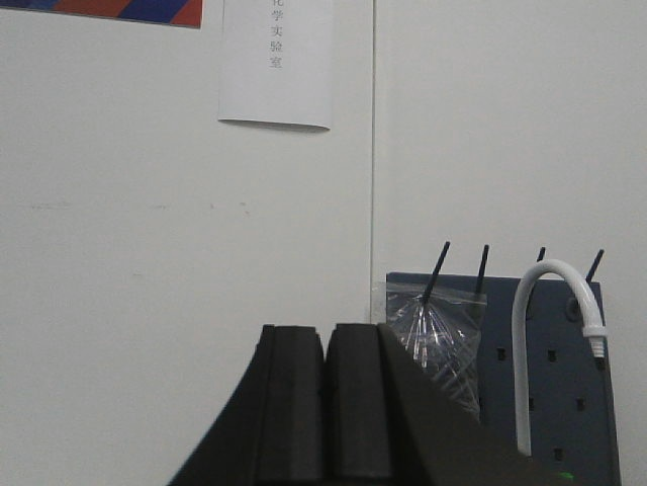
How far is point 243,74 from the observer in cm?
93.3

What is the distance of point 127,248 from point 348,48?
558mm

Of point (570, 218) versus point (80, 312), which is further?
point (570, 218)

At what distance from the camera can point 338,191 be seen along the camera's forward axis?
93.0 centimetres

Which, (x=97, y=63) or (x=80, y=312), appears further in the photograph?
(x=97, y=63)

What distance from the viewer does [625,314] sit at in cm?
97.2

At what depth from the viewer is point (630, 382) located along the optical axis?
954 millimetres

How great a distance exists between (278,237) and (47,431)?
472 millimetres

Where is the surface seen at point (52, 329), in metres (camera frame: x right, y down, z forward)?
(-0.433, 0.164, 0.811)

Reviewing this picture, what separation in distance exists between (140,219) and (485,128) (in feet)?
2.196

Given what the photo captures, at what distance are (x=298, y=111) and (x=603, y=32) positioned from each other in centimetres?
66.8

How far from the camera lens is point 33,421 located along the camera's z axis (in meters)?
0.785

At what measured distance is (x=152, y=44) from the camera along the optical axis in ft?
3.040

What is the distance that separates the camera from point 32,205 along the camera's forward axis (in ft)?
2.765

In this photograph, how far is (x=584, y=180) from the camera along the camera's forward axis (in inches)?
39.27

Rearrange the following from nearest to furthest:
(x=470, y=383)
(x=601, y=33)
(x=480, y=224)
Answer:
(x=470, y=383)
(x=480, y=224)
(x=601, y=33)

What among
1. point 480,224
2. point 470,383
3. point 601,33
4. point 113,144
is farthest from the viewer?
point 601,33

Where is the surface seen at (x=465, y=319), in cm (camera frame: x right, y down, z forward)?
(24.6, 15.9, 87.0)

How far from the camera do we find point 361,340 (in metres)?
0.102

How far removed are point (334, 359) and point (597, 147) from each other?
1083 millimetres

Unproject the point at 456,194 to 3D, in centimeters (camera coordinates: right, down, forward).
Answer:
(25.5, -6.2, 95.8)

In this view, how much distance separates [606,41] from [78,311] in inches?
44.93

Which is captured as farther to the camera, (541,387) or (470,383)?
(541,387)
